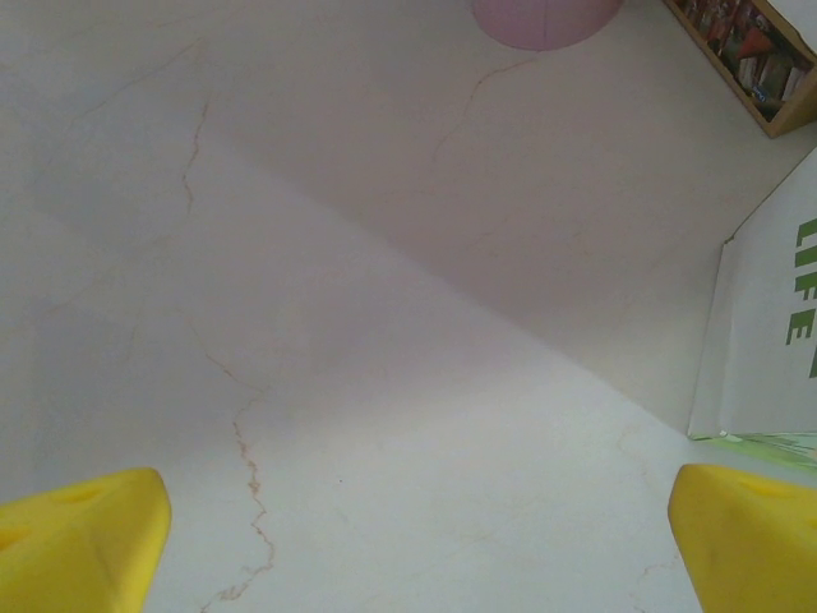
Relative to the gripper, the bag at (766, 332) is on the right.
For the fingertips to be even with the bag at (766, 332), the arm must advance 3.8 in.
